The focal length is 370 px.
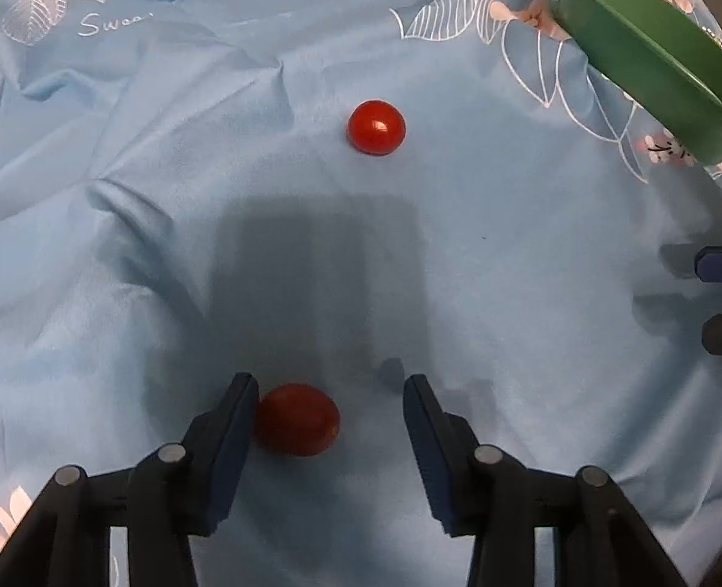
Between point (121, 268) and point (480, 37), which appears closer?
point (121, 268)

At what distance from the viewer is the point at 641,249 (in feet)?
0.51

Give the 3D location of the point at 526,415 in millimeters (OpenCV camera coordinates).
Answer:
(67, 49, 132)

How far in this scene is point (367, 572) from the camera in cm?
10.9

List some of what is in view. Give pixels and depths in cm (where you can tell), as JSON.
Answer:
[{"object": "green bowl", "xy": [654, 59]}, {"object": "cloth", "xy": [125, 197], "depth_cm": 14.0}]

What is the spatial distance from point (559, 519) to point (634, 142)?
0.21 m

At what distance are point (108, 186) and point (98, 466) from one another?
126 millimetres

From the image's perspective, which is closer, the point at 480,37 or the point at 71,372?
the point at 71,372

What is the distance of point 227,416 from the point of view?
9.0 centimetres

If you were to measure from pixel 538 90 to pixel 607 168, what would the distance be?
0.07 m

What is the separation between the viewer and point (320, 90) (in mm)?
177

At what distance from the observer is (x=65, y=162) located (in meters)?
0.17

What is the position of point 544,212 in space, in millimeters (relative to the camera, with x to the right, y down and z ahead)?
(93, -40, 166)

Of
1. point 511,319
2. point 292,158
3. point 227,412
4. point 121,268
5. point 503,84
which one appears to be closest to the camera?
point 227,412

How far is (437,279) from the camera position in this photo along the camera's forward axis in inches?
6.05

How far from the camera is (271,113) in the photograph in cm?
17.0

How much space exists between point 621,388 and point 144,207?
0.776ft

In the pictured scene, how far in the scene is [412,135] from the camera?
0.18 m
